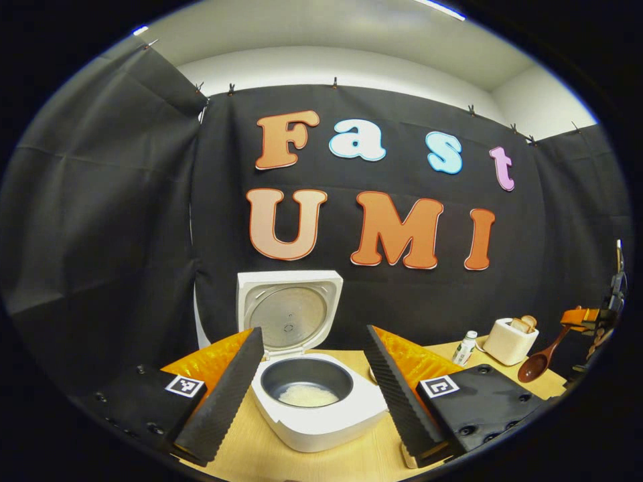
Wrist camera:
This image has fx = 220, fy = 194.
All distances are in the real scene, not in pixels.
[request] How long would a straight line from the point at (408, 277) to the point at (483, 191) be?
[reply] around 0.545 m
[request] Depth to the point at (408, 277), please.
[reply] around 0.753 m
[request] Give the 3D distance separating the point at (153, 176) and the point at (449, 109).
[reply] around 1.308 m
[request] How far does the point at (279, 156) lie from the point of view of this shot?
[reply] around 0.769 m
